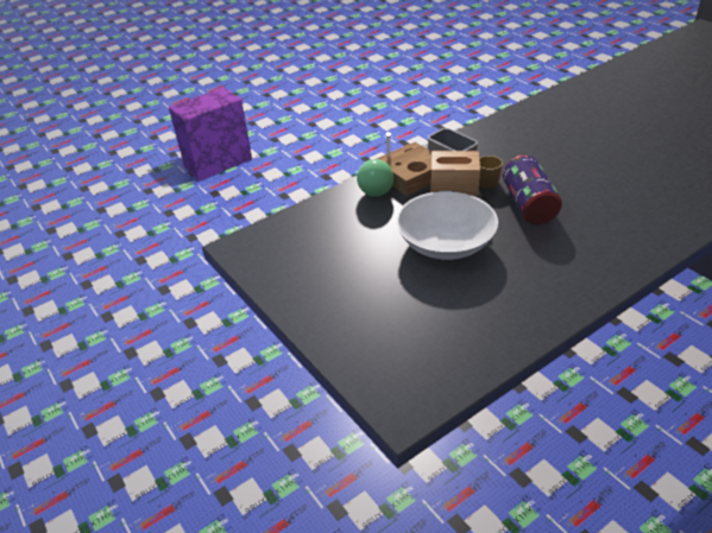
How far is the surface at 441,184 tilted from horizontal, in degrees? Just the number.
90
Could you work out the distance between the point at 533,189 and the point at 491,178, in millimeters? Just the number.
117
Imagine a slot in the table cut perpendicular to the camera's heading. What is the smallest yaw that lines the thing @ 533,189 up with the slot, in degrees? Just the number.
83
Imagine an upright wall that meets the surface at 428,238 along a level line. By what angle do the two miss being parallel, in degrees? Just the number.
88
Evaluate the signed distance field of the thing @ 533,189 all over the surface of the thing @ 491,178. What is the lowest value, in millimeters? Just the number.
8
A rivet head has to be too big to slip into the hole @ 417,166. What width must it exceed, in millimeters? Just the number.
37
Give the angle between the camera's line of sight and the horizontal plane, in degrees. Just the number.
41
